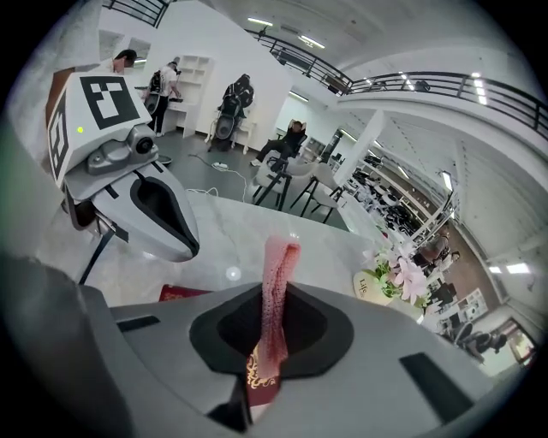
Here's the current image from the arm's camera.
Check whether the distance from the camera to the cloth at 276,291 is below 0.2 m.
1: Yes 2: No
Answer:
1
How far back from the lens is point 235,171?
1: 2.1 m 2: 3.2 m
Answer:
1
Point 267,203 or point 246,137, farther from camera?
1: point 246,137 2: point 267,203
Answer:
1
Work out how far point 201,168 is from the cloth at 276,291.
1: 1.1 m 2: 2.2 m
Answer:
2
What distance is point 201,168 from the camera at?
1: 1.8 m 2: 2.5 m
Answer:
1
